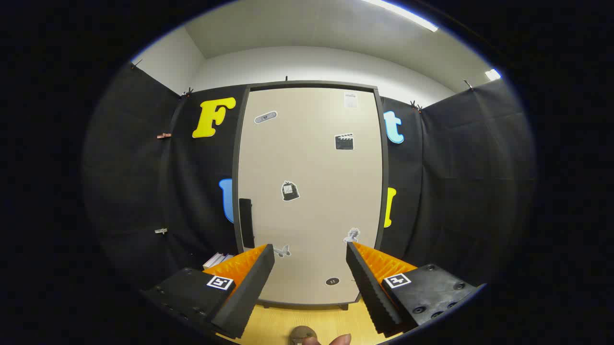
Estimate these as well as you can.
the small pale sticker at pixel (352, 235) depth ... 38 cm.
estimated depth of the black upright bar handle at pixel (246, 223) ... 37 cm.
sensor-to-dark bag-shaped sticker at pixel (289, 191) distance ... 38 cm.
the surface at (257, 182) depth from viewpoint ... 38 cm.
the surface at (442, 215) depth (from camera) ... 66 cm.
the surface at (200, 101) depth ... 79 cm.
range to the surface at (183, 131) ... 77 cm.
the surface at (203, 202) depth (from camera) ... 81 cm.
